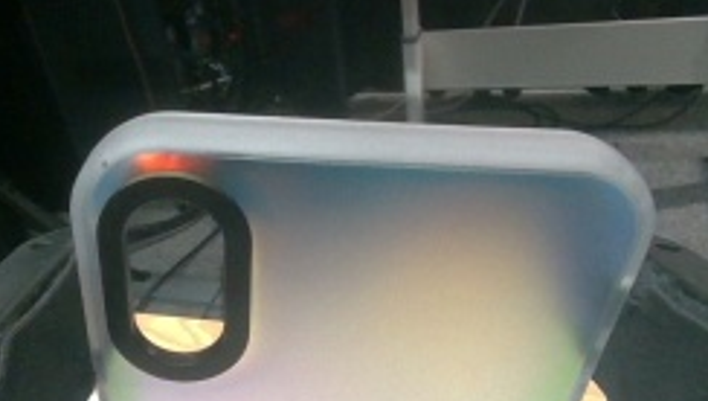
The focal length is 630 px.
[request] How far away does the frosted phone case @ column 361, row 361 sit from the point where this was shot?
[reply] 8.1 cm
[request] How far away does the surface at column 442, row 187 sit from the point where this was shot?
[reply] 7.1 cm
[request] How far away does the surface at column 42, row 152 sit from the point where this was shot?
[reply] 145.8 cm
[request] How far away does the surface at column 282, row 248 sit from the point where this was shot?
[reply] 7.3 cm
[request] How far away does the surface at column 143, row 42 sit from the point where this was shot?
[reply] 136.6 cm
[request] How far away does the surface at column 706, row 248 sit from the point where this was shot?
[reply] 144.2 cm
